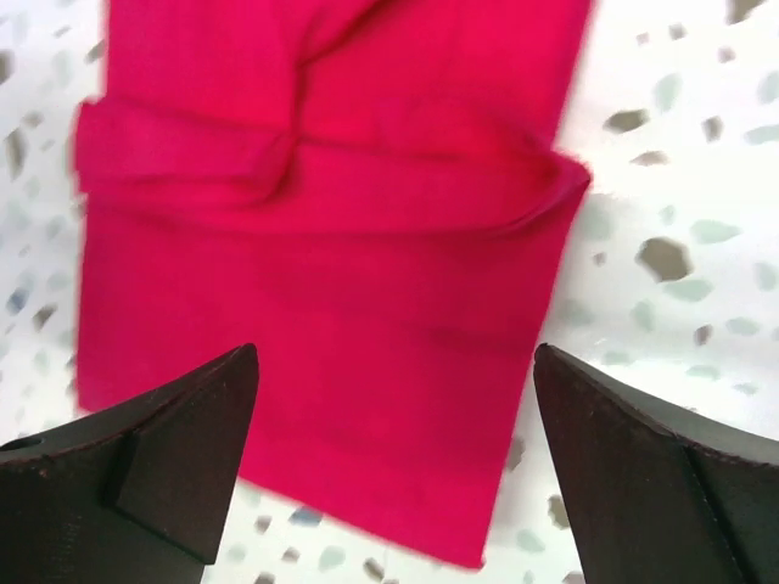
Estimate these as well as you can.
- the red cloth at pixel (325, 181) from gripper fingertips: 10.2 cm
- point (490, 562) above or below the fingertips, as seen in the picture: below
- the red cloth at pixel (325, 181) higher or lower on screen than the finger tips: higher
